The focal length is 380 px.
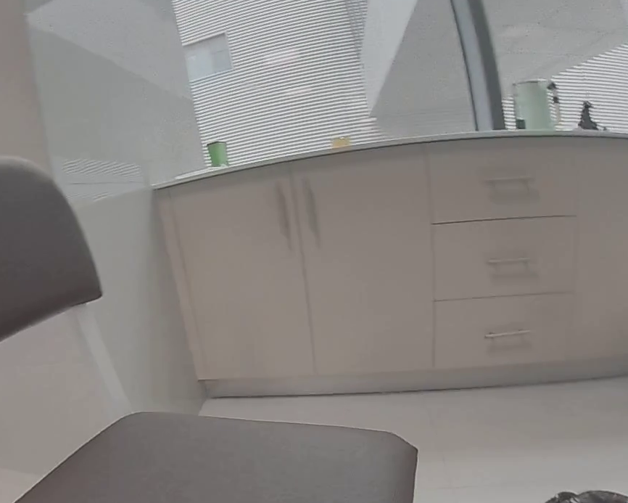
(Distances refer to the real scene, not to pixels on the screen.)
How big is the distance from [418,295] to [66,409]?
1.00 meters

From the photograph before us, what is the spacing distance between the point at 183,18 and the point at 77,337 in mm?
1636

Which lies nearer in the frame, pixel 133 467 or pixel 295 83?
pixel 133 467

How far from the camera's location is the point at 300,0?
1.50 meters

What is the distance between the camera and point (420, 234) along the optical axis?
109.0cm

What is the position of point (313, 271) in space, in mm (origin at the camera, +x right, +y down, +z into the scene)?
(0, 57, 1123)

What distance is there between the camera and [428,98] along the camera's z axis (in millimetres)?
1542

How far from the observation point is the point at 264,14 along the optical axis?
1.51 meters

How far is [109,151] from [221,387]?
0.88 metres

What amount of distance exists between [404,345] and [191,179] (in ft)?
2.65

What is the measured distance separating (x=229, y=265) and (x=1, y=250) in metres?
0.84

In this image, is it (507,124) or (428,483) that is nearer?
(428,483)

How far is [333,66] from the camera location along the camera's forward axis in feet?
5.08

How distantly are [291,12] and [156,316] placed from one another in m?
1.35

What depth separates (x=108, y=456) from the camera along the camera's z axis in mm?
324

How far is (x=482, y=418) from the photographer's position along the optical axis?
3.450 feet

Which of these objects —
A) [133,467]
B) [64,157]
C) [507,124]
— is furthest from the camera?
[507,124]

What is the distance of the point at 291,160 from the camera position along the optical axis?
3.536 feet

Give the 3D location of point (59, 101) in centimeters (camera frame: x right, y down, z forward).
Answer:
(-51.0, -35.2, 67.3)

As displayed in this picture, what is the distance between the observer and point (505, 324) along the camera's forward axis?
1.12 metres

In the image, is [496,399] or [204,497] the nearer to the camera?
[204,497]

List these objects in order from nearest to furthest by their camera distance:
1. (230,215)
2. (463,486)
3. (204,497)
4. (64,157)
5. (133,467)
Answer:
(204,497) → (133,467) → (64,157) → (463,486) → (230,215)

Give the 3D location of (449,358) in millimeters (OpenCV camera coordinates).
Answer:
(434, 314, 1151)
